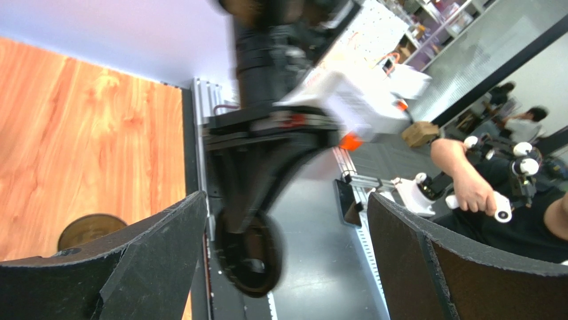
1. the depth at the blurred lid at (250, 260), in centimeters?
Depth: 26.3 cm.
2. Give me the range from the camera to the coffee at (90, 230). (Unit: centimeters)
Estimated at 43.3 cm.
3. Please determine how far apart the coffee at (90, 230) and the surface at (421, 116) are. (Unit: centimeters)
480.3 cm or so.
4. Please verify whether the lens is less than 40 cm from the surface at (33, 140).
No.
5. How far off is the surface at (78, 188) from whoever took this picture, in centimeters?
Estimated at 51.0 cm.
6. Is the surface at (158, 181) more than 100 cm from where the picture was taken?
No.
